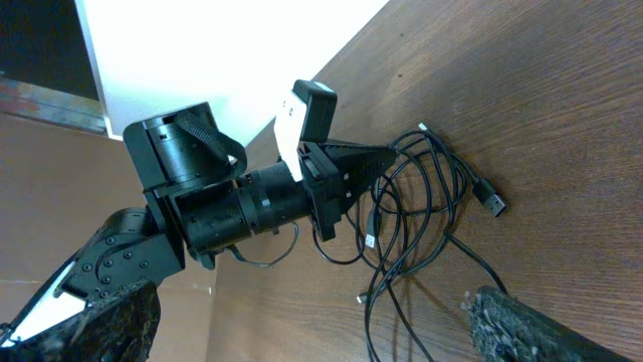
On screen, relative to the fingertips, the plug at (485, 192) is higher.
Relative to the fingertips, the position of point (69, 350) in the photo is lower.
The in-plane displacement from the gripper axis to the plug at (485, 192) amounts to 12.6 cm to the right and 3.9 cm down.
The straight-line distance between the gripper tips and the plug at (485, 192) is 19.9 cm.
